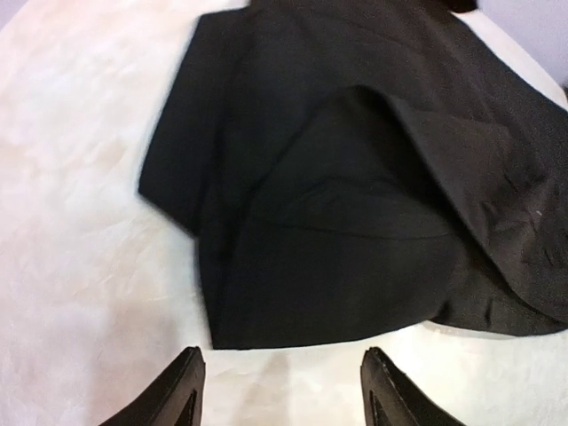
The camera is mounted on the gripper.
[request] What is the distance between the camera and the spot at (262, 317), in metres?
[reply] The depth is 0.137m.
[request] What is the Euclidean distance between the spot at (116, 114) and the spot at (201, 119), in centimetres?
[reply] 5.6cm or so.
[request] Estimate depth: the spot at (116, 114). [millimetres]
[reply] Depth: 164mm.
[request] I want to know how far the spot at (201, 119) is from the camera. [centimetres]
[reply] Estimated at 17.0cm.
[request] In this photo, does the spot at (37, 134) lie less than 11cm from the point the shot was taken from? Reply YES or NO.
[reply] NO
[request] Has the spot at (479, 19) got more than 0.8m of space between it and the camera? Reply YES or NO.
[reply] NO
